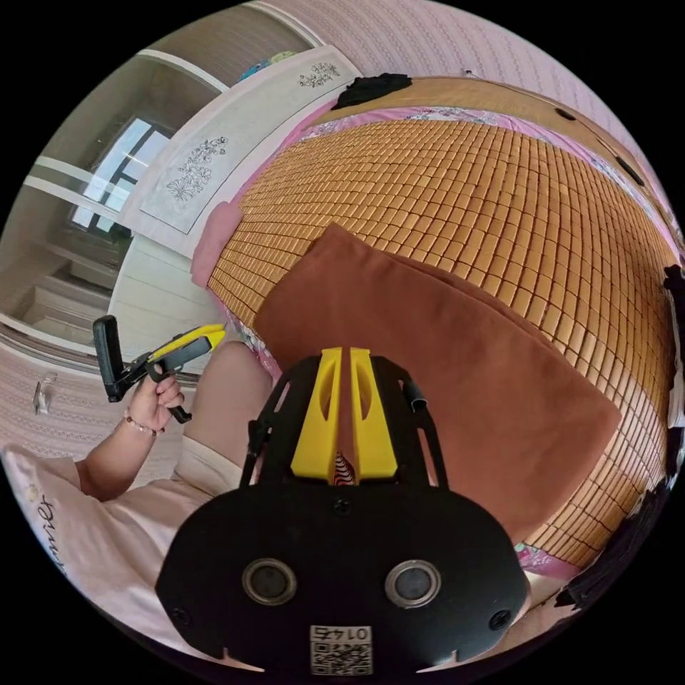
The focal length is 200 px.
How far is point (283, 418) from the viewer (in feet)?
0.246

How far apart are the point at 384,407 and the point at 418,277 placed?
206 mm

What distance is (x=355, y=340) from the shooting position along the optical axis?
255 mm

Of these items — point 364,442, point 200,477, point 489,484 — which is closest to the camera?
point 364,442

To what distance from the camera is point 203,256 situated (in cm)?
56.7

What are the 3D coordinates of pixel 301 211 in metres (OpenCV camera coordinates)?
(-0.110, -0.349, 0.429)

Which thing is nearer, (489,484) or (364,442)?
(364,442)

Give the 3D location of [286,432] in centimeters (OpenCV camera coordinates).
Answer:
(-2.2, 3.1, 7.0)

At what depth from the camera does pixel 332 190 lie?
389 mm

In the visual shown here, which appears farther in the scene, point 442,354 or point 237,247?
point 237,247

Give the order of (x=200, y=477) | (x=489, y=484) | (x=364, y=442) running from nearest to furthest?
(x=364, y=442) → (x=489, y=484) → (x=200, y=477)

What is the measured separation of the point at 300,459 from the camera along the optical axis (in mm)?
62

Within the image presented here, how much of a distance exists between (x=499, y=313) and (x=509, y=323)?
17mm

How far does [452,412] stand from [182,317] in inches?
59.26

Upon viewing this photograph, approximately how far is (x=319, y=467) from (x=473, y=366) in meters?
0.201

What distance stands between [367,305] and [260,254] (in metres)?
0.368

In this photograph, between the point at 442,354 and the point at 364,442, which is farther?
the point at 442,354

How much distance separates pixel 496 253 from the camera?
0.698ft

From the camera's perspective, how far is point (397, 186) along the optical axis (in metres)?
0.309

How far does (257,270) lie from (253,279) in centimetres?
2.6

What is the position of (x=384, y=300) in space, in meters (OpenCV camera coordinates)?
(0.051, -0.064, 0.251)

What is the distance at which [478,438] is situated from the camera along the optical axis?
0.596 feet

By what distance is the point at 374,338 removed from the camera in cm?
24.6
